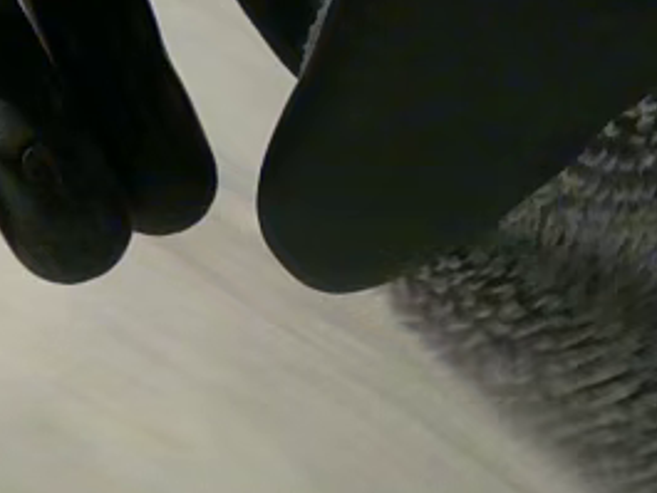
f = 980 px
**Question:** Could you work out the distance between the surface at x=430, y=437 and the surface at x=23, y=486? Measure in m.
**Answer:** 0.268 metres

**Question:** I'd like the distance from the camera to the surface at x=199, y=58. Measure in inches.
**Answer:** 30.4 inches

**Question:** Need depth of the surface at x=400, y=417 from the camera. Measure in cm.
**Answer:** 63.7 centimetres

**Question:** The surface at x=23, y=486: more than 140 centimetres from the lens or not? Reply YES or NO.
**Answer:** NO

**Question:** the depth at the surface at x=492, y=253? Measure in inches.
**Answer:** 27.0 inches

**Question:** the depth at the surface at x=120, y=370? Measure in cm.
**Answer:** 65.6 centimetres

